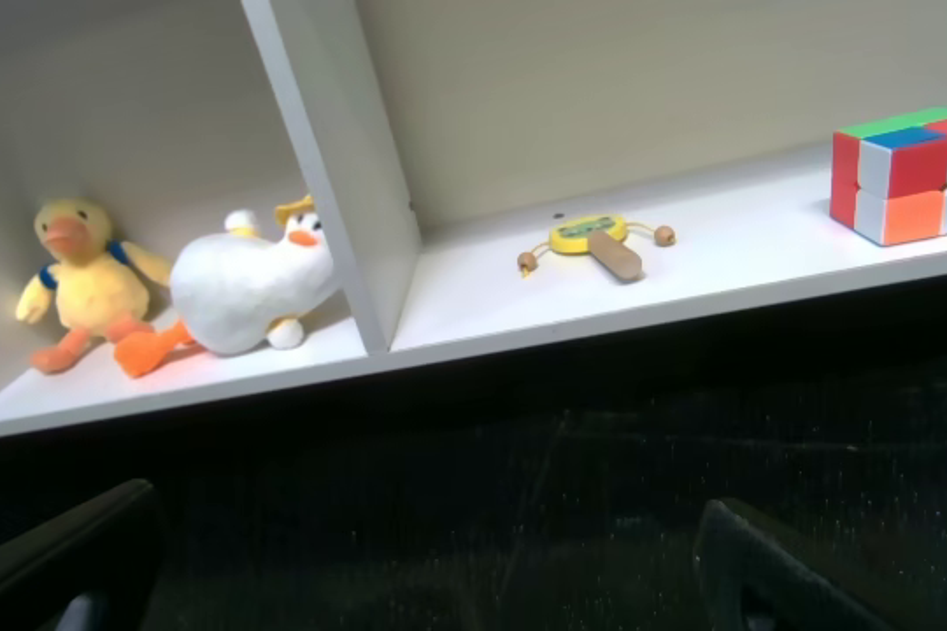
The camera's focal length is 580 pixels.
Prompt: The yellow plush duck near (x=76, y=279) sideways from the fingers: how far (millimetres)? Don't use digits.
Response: left: two hundred seventy-five millimetres

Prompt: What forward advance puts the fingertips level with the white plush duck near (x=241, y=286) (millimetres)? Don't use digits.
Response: two hundred thirty-two millimetres

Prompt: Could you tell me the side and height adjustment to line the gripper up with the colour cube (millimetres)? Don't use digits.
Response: right: two hundred twenty millimetres and up: nine millimetres

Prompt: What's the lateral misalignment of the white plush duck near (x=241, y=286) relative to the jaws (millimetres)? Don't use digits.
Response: left: one hundred twenty millimetres

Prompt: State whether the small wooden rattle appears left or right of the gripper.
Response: right

